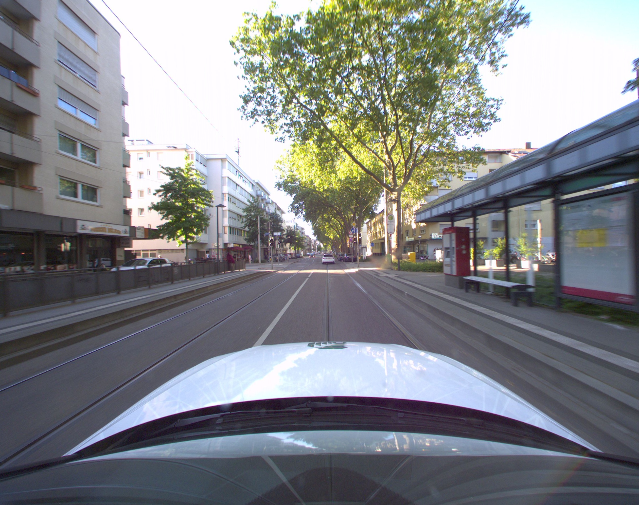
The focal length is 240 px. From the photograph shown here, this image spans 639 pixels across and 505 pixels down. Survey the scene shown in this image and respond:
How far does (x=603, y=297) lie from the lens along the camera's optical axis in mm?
3962

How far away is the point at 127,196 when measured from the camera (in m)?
20.8

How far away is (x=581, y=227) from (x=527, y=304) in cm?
179

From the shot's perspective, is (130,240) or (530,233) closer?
(530,233)

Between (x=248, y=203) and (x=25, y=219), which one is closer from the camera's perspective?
(x=25, y=219)

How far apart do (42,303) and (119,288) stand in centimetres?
222

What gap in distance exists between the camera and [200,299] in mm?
8360

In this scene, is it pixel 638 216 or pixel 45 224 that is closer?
pixel 638 216

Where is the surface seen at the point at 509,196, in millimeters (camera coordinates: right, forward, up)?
(4587, 5897, 1319)

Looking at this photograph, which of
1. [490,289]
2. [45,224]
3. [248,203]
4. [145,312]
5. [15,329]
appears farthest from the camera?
[248,203]

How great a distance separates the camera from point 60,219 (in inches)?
507

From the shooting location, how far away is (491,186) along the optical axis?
15.1 ft

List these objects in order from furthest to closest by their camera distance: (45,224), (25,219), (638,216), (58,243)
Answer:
(58,243)
(45,224)
(25,219)
(638,216)

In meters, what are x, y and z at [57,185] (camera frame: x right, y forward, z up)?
(-16.00, 14.33, 3.86)

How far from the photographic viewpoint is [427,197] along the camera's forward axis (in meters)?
36.5

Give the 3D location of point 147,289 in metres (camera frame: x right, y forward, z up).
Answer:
(-7.10, 9.59, -1.52)

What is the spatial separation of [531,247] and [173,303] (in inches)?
374

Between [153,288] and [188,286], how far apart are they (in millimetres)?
1344

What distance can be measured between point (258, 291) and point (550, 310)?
9006mm

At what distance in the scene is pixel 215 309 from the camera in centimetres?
696

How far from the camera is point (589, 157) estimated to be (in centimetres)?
289

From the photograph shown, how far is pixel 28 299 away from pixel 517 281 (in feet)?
39.9

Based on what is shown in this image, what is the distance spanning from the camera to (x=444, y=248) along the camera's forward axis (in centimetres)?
839
